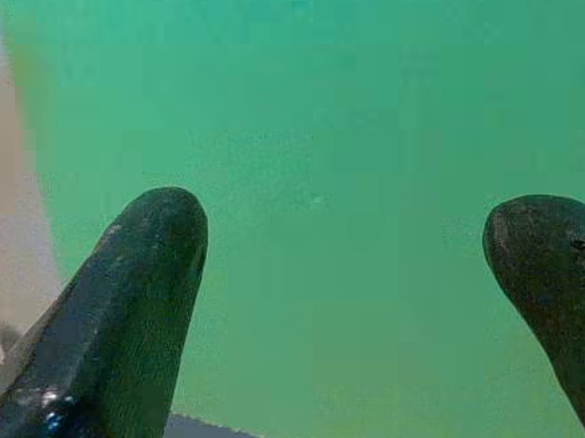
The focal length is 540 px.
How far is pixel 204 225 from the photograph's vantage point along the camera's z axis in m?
0.096

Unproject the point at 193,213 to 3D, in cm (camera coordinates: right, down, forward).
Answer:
(-1.6, -0.1, 8.9)

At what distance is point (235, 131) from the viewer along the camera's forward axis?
8.03 inches

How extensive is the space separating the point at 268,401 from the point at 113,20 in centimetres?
17.9

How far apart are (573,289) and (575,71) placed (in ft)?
0.316

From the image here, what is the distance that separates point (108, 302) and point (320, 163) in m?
0.136

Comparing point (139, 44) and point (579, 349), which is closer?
point (579, 349)

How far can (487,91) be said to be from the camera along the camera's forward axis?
0.520 feet

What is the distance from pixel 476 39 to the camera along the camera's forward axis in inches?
6.07

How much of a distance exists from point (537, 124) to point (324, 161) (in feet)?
0.236

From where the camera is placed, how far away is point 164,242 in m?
0.081

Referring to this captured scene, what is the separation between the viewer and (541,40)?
148mm

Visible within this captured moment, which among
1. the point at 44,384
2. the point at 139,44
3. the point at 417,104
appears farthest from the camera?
the point at 139,44

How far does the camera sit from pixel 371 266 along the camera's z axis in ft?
0.660

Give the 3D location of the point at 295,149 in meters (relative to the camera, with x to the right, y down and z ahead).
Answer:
(0.001, -0.025, 0.196)

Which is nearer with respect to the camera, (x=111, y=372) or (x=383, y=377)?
(x=111, y=372)

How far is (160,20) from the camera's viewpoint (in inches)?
7.79

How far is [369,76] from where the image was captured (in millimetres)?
173

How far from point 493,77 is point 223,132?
100 millimetres

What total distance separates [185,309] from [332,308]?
0.443 feet

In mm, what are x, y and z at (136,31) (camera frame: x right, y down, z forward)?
(-59, -72, 204)

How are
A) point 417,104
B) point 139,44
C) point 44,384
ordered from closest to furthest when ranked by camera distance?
point 44,384 < point 417,104 < point 139,44
